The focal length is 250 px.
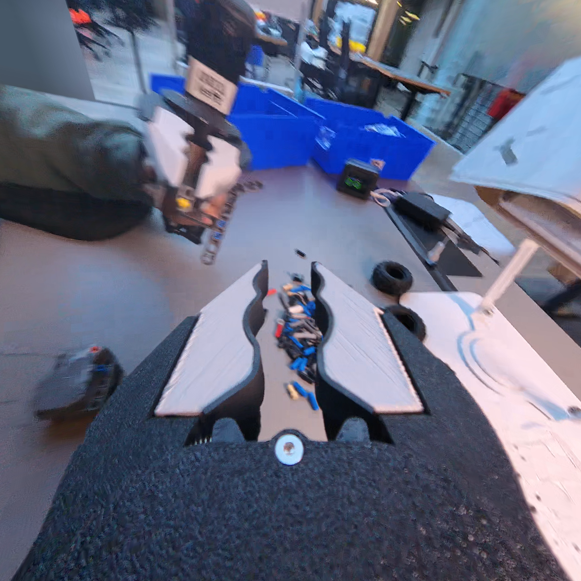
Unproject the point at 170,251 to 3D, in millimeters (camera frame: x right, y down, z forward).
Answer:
(-153, -50, 316)

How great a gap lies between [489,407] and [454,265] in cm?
26.2

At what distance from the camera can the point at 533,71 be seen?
10.700 feet

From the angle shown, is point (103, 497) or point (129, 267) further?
point (129, 267)

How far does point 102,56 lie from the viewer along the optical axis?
3.271 metres

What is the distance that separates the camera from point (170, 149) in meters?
0.159

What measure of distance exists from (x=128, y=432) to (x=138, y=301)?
0.235 m

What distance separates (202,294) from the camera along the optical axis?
28.3cm

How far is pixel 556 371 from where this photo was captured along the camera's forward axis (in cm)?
31.8

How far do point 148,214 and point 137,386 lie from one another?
35.3 cm

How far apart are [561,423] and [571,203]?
0.780ft

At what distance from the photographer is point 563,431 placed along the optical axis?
25.8 centimetres

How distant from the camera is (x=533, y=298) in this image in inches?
66.66

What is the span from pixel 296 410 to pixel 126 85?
3928 millimetres

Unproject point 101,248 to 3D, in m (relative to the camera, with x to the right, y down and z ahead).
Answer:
(-0.223, -0.050, 0.294)

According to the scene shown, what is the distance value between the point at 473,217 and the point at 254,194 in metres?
1.281

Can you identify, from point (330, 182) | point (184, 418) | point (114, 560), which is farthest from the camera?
point (330, 182)

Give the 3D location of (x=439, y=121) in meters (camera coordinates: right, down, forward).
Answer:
(2.922, -3.330, 4.854)

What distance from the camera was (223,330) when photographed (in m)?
0.088

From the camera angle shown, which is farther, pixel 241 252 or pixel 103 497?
pixel 241 252

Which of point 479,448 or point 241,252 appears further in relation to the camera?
point 241,252

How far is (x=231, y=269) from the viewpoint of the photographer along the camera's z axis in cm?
31.8

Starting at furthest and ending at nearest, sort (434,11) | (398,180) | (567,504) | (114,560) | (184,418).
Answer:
(434,11)
(398,180)
(567,504)
(184,418)
(114,560)
